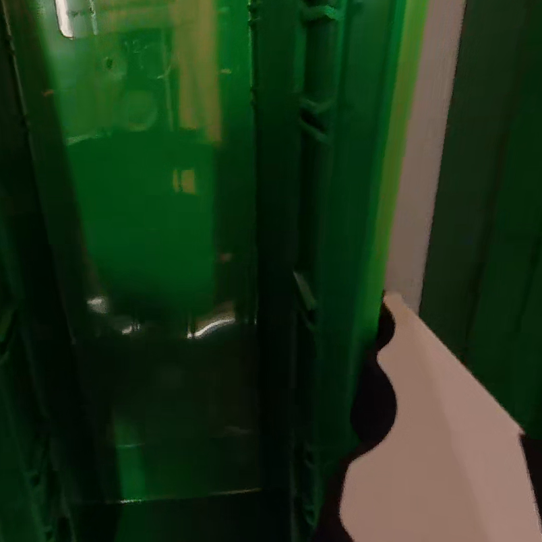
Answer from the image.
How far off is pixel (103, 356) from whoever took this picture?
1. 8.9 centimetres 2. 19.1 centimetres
2
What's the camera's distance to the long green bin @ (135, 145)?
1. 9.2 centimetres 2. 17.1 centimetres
2
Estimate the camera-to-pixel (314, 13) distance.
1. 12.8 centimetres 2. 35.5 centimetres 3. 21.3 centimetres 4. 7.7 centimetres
1
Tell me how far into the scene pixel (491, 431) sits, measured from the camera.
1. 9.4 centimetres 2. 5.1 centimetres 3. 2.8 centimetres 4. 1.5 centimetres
1
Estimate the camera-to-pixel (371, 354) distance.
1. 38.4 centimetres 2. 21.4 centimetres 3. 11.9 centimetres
3
